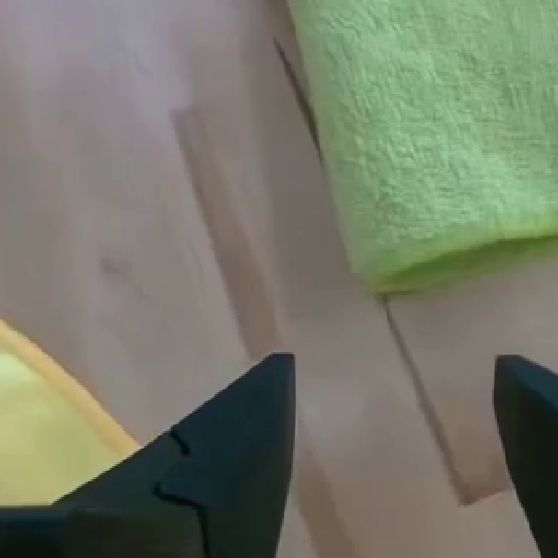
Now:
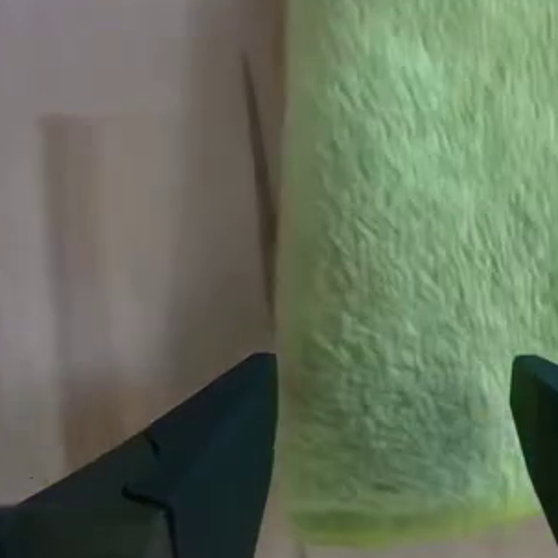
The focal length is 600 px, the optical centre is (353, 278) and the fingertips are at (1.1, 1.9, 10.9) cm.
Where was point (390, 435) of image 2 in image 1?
[402, 192]
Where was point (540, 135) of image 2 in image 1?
[467, 8]
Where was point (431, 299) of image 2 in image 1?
[412, 116]
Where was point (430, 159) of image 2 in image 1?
[391, 42]
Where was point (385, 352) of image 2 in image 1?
[387, 149]
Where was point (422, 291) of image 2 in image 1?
[405, 113]
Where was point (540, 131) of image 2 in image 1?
[467, 6]
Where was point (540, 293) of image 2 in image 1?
[496, 100]
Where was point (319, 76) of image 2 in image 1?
[310, 21]
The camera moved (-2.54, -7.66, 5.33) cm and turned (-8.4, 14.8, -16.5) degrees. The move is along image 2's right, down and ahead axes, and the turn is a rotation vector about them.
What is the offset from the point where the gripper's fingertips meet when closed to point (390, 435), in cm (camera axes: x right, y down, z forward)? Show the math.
Match in image 1: (402, 192)
Lens distortion: small
Corrected for the turn = (402, 192) rotated by (8.4, -14.8, 16.5) degrees = (283, 95)
Shift in y = 95 - 435 = -340 px
Pixels from centre = 95 - 278 = -183 px
Depth = (focal length * move down - pixels from centre * move ahead) / shift = (600 * (-7.66) - (-183) * 5.33) / (-340) = (-4596 - (-975.39)) / (-340) = -3620.61 / (-340) = 10.6 cm
Right of the camera = (x - centre x) * depth / focal length = (390 - 353) * 10.6 / 600 = 0.7 cm
Down from the camera = (y - centre y) * depth / focal length = (435 - 278) * 10.6 / 600 = 2.8 cm
Offset = (right, down, depth) - fingertips = (0.7, 2.8, 10.6) - (1.1, 1.9, 10.9) = (-0.4, 0.9, -0.3) cm
Between the fingers? yes
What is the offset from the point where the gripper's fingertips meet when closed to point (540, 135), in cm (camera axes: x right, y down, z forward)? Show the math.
Match in image 1: (467, 8)
Lens distortion: small
Corrected for the turn = (467, 8) rotated by (8.4, -14.8, 16.5) degrees = (403, -70)
Shift in y = -70 - 135 = -205 px
Pixels from centre = -70 - 278 = -348 px
Depth = (focal length * move down - pixels from centre * move ahead) / shift = (600 * (-7.66) - (-348) * 5.33) / (-205) = (-4596 - (-1854.84)) / (-205) = -2741.16 / (-205) = 13.4 cm
Right of the camera = (x - centre x) * depth / focal length = (540 - 353) * 13.4 / 600 = 4.2 cm
Down from the camera = (y - centre y) * depth / focal length = (135 - 278) * 13.4 / 600 = -3.2 cm
Offset = (right, down, depth) - fingertips = (4.2, -3.2, 13.4) - (1.1, 1.9, 10.9) = (3.1, -5.1, 2.5) cm
Between the fingers? no
